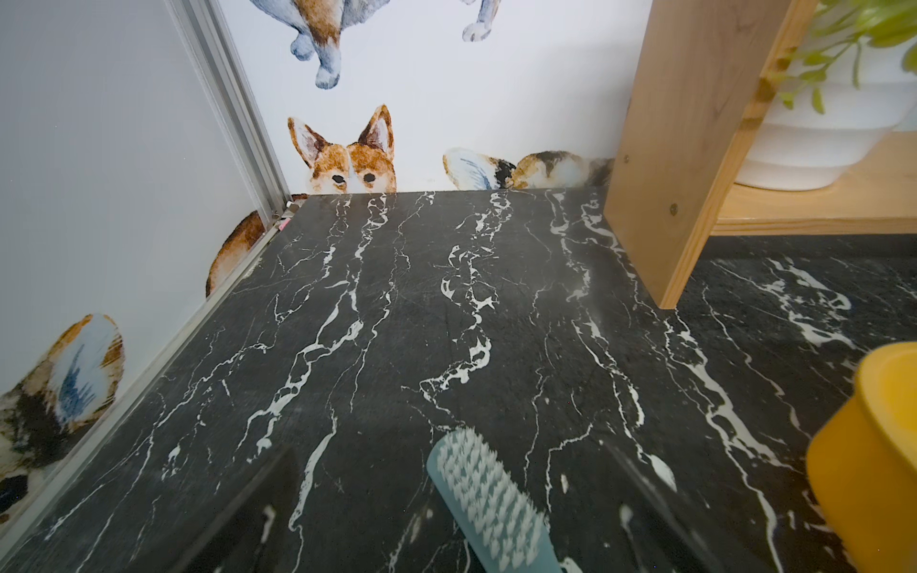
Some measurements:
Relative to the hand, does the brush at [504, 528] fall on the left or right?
right
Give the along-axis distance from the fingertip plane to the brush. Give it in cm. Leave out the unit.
2.4
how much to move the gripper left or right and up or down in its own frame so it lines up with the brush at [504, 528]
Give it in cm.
right 2.7; down 8.1
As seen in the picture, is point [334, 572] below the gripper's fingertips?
yes
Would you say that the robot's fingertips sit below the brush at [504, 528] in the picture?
no
